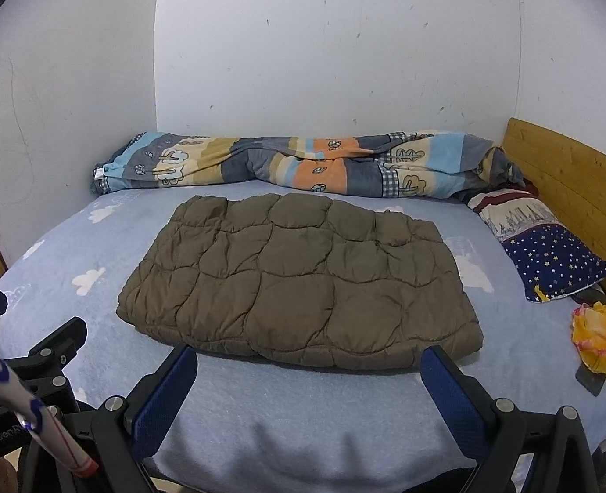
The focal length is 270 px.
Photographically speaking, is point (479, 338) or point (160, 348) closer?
point (479, 338)

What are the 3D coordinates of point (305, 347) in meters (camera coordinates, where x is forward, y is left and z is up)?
(0.305, -0.003, -0.119)

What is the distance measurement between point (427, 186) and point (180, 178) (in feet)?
2.882

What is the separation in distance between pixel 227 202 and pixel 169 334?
271 mm

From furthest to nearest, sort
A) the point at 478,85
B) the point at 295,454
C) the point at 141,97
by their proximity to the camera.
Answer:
1. the point at 141,97
2. the point at 478,85
3. the point at 295,454

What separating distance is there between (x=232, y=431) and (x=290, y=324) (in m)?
0.153

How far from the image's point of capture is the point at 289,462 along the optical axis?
23.0cm

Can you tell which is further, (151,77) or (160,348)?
(151,77)

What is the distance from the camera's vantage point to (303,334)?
30.6cm

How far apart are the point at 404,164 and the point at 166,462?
988 millimetres

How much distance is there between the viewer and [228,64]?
1.108 m

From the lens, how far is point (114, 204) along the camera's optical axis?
817 millimetres

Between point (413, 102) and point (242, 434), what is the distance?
1414mm

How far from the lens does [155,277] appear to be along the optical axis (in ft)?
1.220

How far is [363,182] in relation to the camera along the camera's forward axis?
0.848 meters

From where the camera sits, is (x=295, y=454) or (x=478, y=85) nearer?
(x=295, y=454)

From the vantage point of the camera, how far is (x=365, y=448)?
0.243m

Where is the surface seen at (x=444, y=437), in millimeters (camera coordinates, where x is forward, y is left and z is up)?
(241, -179, -236)

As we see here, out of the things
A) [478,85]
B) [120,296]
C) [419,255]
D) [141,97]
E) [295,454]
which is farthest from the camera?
[141,97]

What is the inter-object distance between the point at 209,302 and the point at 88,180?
1.023m

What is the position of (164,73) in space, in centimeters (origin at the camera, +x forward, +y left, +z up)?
(112.9, 76.8, 97.7)

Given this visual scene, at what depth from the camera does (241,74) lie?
1135 millimetres

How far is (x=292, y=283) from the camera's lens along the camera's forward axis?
13.66 inches
